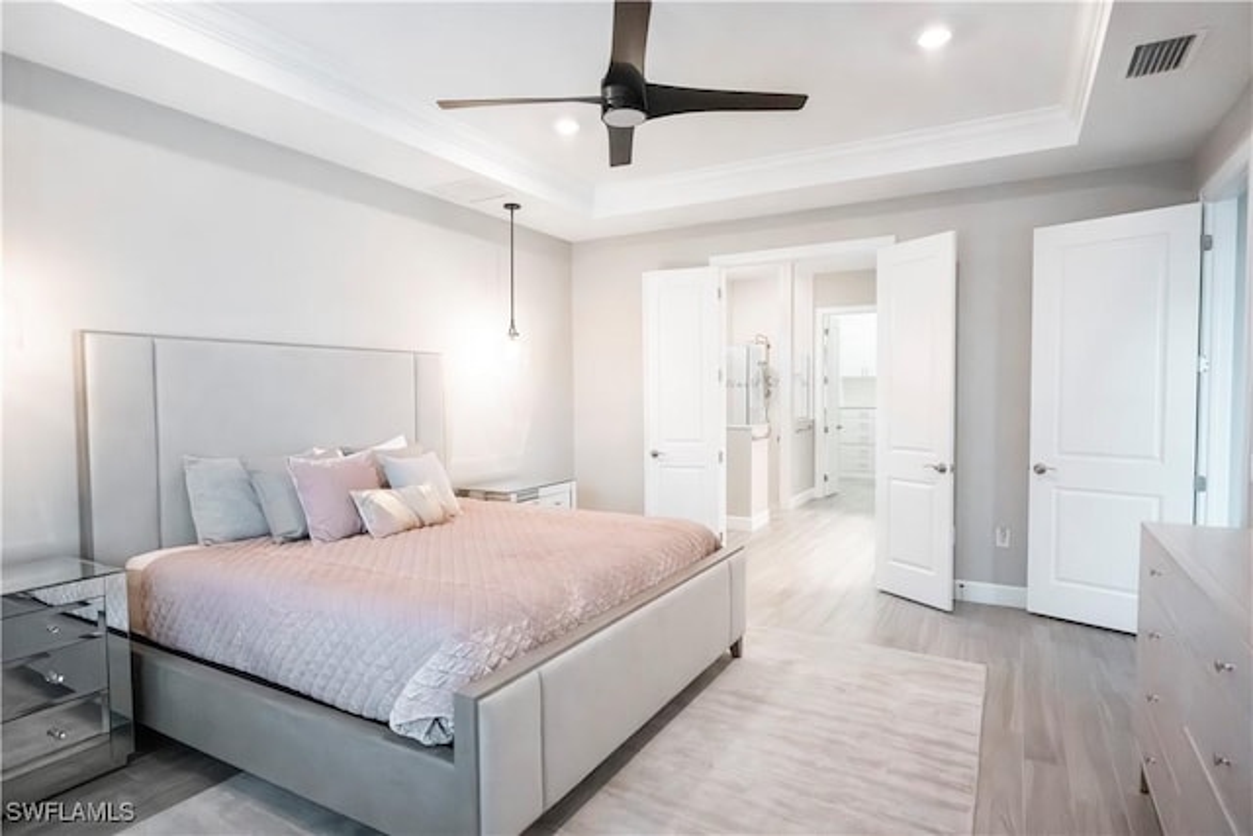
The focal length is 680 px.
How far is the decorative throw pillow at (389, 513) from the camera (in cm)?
301.2
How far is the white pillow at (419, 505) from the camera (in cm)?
323.6
